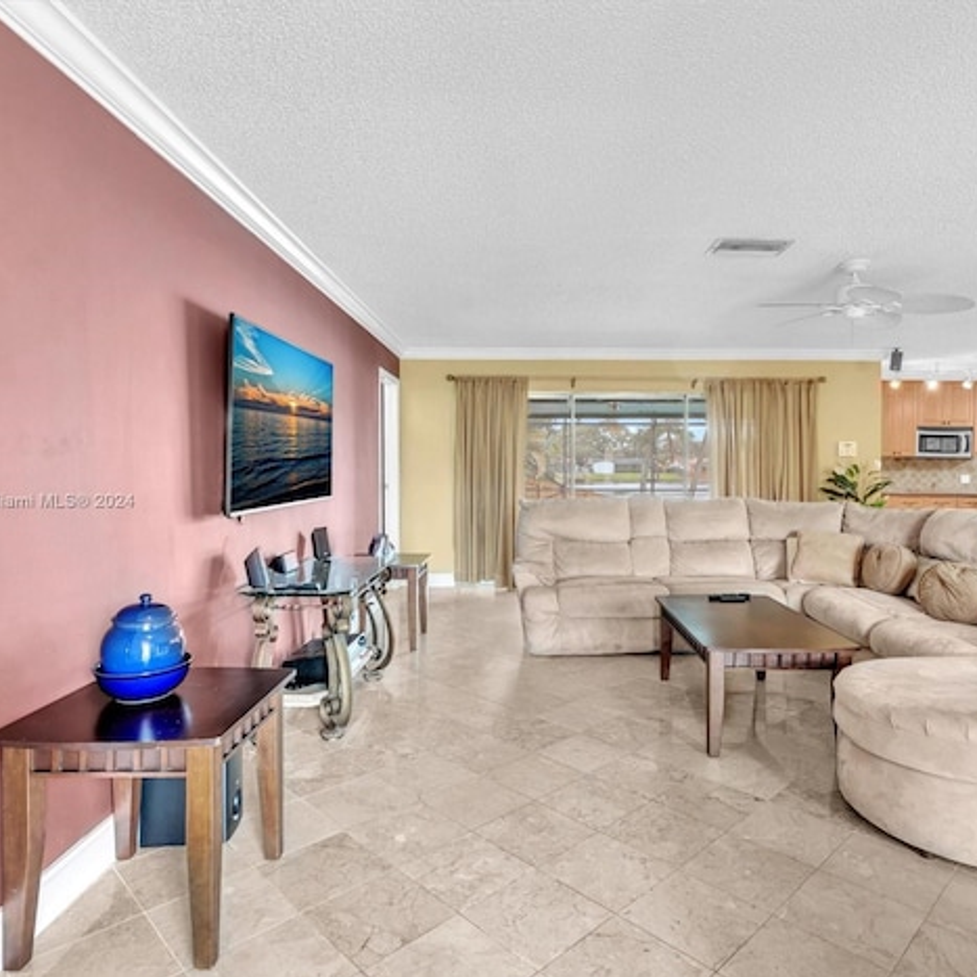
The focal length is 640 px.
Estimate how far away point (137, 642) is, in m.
1.719
